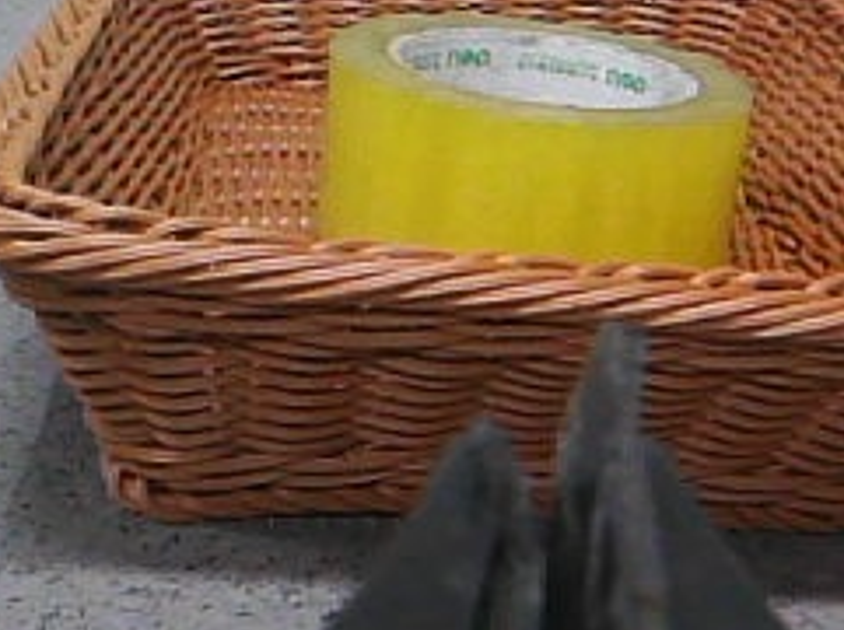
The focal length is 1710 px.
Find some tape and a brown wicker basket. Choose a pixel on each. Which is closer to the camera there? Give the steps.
Tape: pixel (502, 134), depth ≈ 39.7 cm
Brown wicker basket: pixel (835, 327), depth ≈ 29.9 cm
Comparison: 29.9 < 39.7
Answer: brown wicker basket
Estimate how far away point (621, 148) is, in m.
0.401
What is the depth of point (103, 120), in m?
0.417
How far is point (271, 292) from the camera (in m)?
0.284
